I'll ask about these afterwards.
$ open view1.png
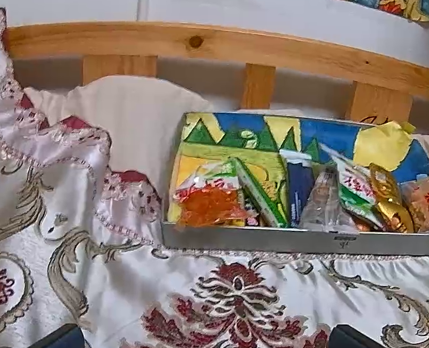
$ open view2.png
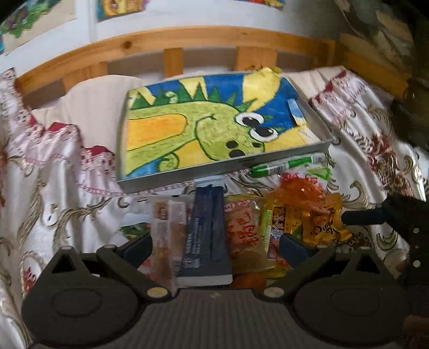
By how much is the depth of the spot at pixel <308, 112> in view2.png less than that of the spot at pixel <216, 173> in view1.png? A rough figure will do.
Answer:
10 cm
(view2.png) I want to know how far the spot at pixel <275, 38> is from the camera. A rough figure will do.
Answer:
Approximately 41 cm
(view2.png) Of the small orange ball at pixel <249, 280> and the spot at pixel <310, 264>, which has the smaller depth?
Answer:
The spot at pixel <310, 264>
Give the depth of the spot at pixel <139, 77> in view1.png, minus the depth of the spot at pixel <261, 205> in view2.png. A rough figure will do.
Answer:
32 cm
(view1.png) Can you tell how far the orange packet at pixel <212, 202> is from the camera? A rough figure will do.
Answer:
Approximately 41 cm
